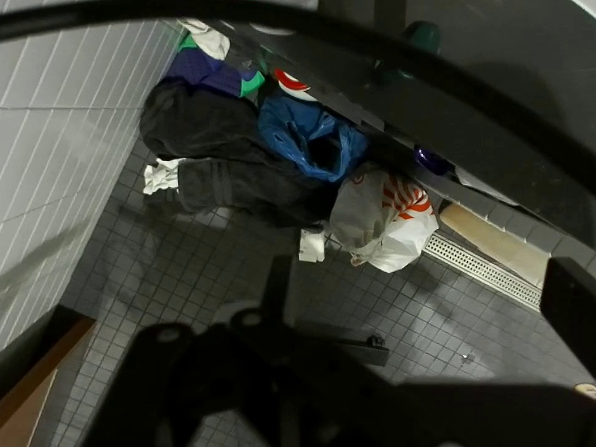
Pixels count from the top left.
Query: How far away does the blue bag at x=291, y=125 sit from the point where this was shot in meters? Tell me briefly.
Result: Close to 1.2 m.
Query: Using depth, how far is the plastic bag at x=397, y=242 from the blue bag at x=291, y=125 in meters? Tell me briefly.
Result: Roughly 0.5 m.
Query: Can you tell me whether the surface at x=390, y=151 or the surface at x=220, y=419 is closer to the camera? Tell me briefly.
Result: The surface at x=390, y=151, I think.
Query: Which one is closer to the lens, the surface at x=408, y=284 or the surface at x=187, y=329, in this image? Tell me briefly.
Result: Should be the surface at x=187, y=329.
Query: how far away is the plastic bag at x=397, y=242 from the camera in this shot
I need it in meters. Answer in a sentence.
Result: The plastic bag at x=397, y=242 sits about 1.4 m away.
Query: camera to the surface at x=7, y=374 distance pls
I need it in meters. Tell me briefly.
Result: Roughly 1.5 m.
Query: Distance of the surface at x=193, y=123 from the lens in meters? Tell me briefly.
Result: About 1.4 m.
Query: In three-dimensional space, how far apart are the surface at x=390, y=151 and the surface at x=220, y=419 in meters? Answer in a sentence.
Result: It comes to 1.2 m.
